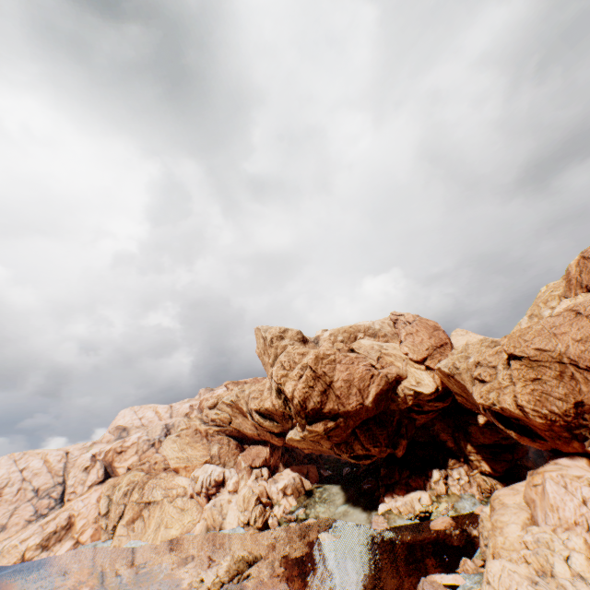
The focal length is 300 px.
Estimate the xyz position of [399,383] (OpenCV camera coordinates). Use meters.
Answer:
(21.02, 17.87, 59.25)

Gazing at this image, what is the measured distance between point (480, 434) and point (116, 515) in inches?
3658

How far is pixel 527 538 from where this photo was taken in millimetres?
27141

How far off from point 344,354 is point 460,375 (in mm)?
20743

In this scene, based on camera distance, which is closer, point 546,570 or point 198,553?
point 546,570

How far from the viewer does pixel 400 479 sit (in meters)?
63.5

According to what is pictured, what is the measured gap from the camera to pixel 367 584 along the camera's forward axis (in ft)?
123

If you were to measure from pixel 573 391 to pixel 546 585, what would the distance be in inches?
704

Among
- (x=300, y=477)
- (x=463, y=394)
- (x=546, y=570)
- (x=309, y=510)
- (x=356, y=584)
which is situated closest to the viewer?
(x=546, y=570)

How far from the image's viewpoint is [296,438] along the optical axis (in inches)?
2908

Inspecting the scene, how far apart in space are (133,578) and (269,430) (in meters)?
37.3

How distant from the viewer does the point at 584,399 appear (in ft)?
99.9

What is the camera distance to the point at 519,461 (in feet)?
225

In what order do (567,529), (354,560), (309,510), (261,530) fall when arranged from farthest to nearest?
1. (309,510)
2. (261,530)
3. (354,560)
4. (567,529)

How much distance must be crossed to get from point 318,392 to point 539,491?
3268cm

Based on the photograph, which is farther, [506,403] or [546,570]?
[506,403]

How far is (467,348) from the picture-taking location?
50438 mm

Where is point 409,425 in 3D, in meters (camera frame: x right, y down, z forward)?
(24.44, 27.77, 62.81)

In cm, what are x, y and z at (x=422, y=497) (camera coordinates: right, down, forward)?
(2554, 4047, 5900)

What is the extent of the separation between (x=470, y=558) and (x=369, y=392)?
81.5 feet

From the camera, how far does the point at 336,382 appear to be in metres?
55.5

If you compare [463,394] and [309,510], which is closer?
[463,394]

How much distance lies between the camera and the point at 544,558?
83.4 ft
